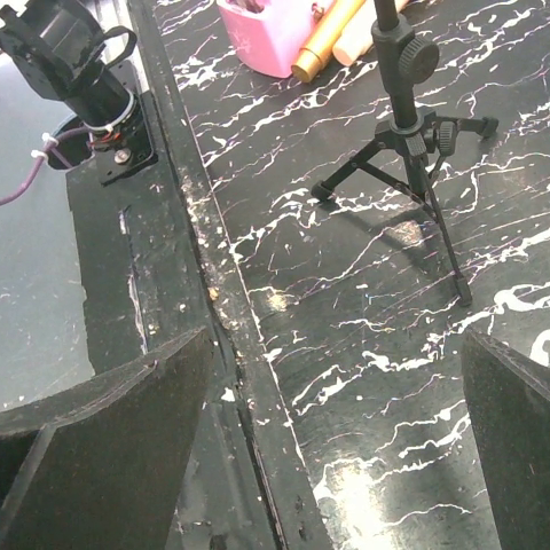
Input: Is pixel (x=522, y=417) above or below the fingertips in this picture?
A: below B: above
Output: A
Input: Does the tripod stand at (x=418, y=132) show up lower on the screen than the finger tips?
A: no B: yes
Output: A
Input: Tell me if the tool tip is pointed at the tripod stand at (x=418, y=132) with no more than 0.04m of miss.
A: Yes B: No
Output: B
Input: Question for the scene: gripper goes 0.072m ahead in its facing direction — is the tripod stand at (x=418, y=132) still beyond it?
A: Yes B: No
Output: A
